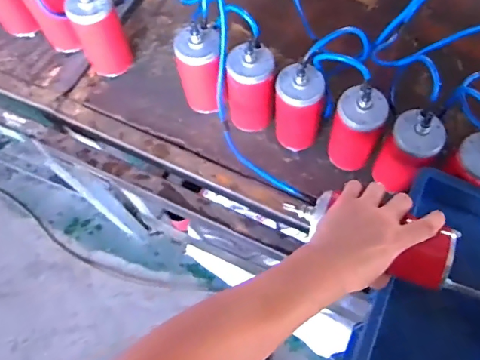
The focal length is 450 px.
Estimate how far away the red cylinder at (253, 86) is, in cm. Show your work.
Endpoints: (250, 40), (250, 132)
True span ~ 15.8 cm
Span in pixels = 132 - 40 = 92 px
Distance from the camera = focal length * true span / span in pixels = 450 * 15.8 / 92 = 77.3 cm
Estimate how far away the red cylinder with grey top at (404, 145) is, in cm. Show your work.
Endpoints: (434, 113), (382, 183)
True span ~ 13.7 cm
Span in pixels = sqrt((434 - 382)**2 + (183 - 113)**2) = 87 px
Distance from the camera = focal length * true span / span in pixels = 450 * 13.7 / 87 = 70.9 cm
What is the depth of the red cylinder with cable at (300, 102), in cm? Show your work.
Endpoints: (298, 62), (298, 151)
True span ~ 15.0 cm
Span in pixels = 151 - 62 = 89 px
Distance from the camera = focal length * true span / span in pixels = 450 * 15.0 / 89 = 75.8 cm
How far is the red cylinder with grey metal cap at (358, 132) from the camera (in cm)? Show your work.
Endpoints: (373, 87), (335, 167)
True span ~ 14.5 cm
Span in pixels = sqrt((373 - 335)**2 + (167 - 87)**2) = 89 px
Distance from the camera = focal length * true span / span in pixels = 450 * 14.5 / 89 = 73.3 cm
